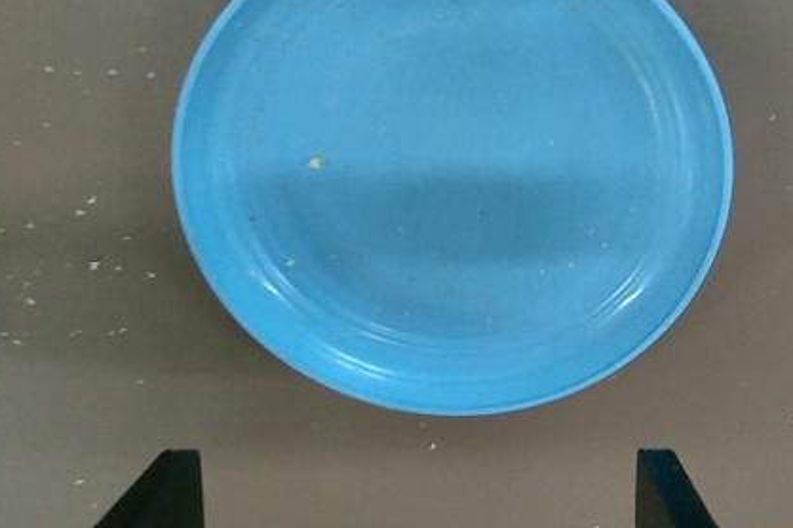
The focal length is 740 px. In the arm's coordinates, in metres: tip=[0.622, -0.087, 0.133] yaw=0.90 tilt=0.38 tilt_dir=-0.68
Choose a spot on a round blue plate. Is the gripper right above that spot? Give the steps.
Round blue plate: at (455, 141)
Going straight down, the gripper lands at: (441, 190)
Error right in the image ≈ 0.006 m
Error up in the image ≈ 0.020 m
Image right, in the arm's axes = (cos(yaw), sin(yaw)) = (cos(0.90), sin(0.90)) = (0.622, 0.783)
Image up, in the arm's axes = (-sin(yaw), cos(yaw)) = (-0.783, 0.622)
Move = error right * image right + error up * image up = 0.006 * (0.622, 0.783) + 0.020 * (-0.783, 0.622) = (-0.012, 0.017) m
New position = tip + move = (0.622, -0.087) + (-0.012, 0.017) = (0.610, -0.070) m
Length of the move = sqrt((-0.012)^2 + 0.017^2) = 0.021 m
Lined up (within 0.02 m)? 0.021 >= 0.02, so no
